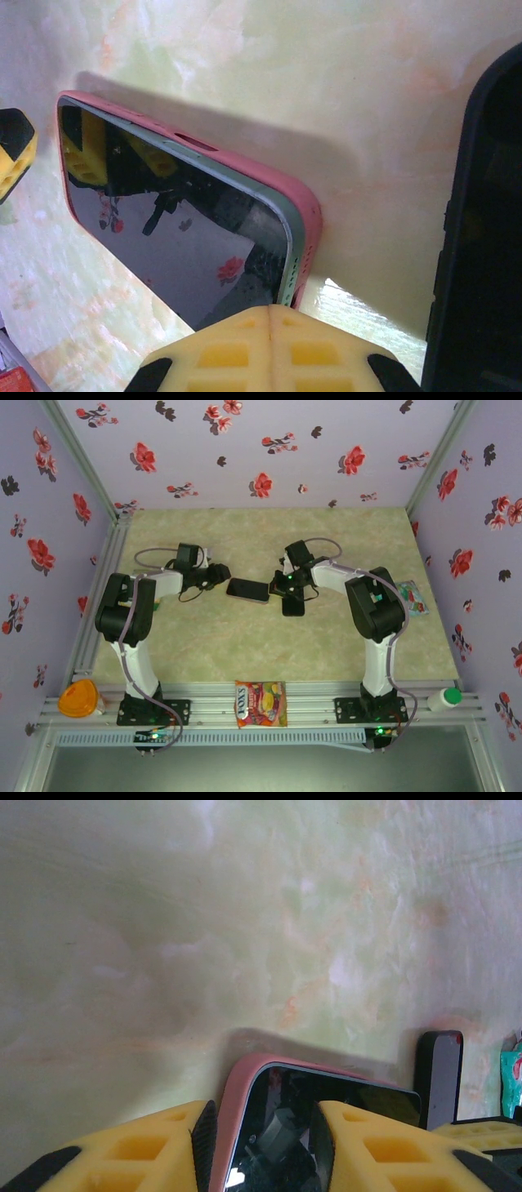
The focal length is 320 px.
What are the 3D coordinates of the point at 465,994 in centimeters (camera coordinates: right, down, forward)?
(21.1, -0.1, 32.7)

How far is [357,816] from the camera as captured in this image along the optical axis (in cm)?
17.3

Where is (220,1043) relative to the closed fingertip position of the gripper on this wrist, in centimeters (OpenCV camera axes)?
(-1.6, -1.2, 2.3)

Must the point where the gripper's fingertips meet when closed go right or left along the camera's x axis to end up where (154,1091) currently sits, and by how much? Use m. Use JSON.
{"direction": "left", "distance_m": 0.035}

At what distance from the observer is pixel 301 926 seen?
0.146 meters

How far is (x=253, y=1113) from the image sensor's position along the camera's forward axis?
4.48 inches

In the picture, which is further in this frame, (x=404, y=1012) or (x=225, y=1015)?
(x=404, y=1012)

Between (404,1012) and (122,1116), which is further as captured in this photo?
(404,1012)

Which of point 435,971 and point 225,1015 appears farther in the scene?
point 435,971

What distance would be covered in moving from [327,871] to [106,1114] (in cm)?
13.9

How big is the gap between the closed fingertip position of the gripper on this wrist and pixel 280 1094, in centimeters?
2.9

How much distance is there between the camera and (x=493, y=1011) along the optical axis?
41.0 centimetres

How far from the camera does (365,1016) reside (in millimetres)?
189

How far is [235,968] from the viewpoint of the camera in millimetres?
121

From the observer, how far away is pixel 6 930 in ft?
0.245

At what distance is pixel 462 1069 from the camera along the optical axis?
32.9 centimetres

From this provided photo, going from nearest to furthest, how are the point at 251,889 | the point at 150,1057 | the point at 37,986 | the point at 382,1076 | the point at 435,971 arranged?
1. the point at 37,986
2. the point at 150,1057
3. the point at 251,889
4. the point at 382,1076
5. the point at 435,971

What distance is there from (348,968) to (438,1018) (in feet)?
0.490

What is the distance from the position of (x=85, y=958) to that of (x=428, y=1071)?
0.237m

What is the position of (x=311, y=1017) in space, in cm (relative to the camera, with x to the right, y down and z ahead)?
(2.4, 1.0, 15.4)

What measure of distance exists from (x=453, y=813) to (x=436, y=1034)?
194 millimetres

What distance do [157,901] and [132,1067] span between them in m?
0.051

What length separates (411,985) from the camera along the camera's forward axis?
0.760ft

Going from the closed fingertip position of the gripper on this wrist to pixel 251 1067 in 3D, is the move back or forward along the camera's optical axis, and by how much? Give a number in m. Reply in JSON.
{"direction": "forward", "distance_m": 0.020}

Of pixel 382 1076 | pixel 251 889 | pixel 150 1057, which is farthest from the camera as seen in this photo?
pixel 382 1076

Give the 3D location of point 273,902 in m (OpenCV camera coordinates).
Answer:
(0.005, -0.039, 0.134)
